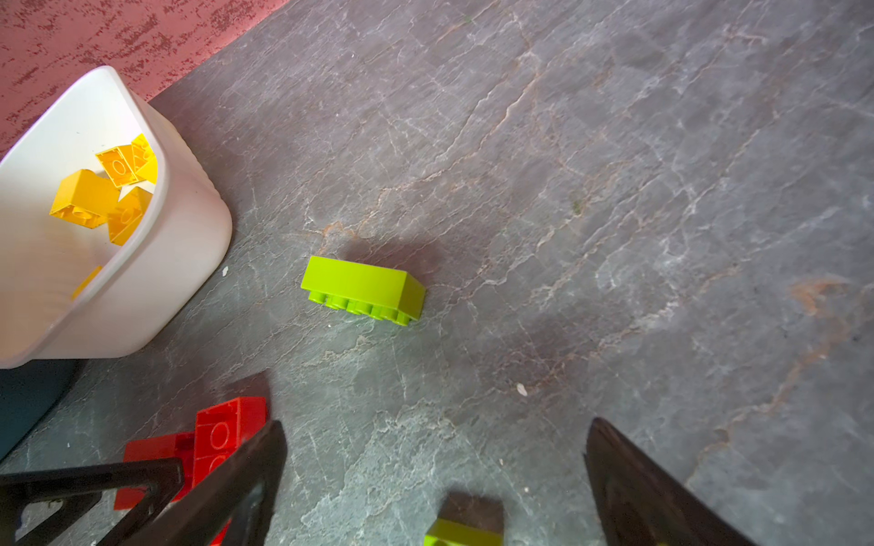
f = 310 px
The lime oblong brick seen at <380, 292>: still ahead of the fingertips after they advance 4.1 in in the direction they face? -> No
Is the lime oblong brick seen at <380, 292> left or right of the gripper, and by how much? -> 1.0 in left
